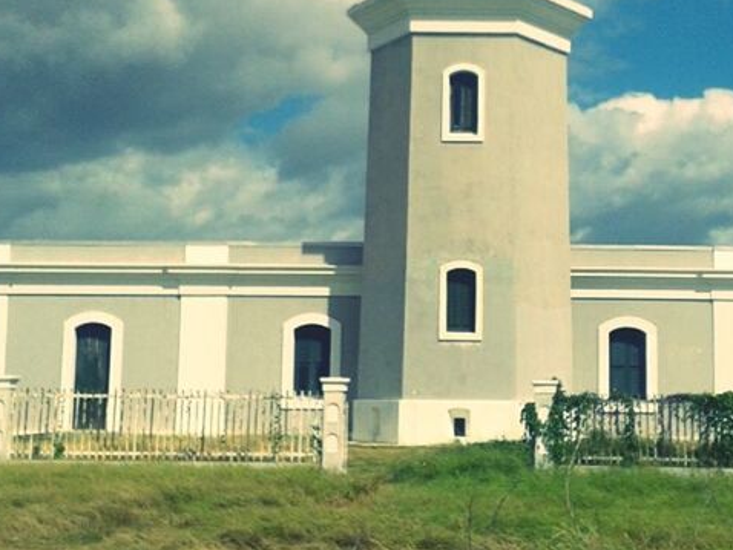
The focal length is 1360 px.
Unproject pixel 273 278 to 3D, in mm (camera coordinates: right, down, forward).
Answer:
(-1753, 47, 26484)

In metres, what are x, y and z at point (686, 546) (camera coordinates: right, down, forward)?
(1.58, 1.34, 6.65)

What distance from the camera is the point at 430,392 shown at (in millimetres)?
22932

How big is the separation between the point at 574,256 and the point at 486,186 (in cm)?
393

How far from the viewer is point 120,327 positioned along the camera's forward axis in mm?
27058

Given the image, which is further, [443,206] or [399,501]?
[443,206]

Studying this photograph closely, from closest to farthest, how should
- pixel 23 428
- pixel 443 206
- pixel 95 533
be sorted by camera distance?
pixel 95 533 < pixel 23 428 < pixel 443 206

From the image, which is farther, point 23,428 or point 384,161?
point 384,161

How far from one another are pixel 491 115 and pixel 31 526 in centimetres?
1277

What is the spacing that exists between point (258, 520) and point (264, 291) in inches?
563

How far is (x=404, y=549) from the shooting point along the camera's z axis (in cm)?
822

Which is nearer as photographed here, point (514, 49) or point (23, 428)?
point (23, 428)

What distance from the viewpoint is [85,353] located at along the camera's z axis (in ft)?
89.2

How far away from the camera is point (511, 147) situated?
23318 mm

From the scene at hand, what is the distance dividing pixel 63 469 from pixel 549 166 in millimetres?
10886

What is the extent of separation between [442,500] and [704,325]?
1384 centimetres

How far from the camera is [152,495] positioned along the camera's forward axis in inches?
553

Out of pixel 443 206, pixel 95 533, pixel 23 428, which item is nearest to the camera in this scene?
pixel 95 533

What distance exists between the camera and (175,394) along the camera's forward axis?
64.1 feet

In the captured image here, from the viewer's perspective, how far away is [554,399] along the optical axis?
17.3m

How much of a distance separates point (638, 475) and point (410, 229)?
8950mm

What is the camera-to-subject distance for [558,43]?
24.3m

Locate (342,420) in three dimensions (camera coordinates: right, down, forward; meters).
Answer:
(-0.28, 1.84, 17.51)
